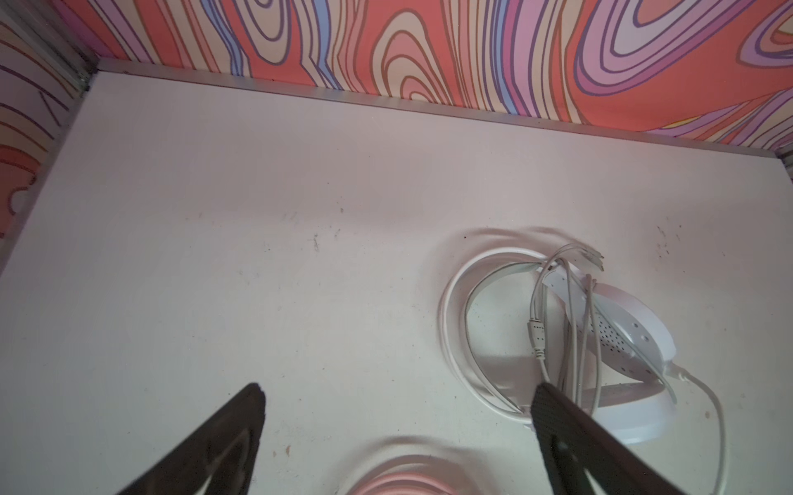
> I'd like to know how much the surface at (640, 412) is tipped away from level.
Roughly 17 degrees.
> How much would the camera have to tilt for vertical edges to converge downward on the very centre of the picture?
Roughly 20 degrees.
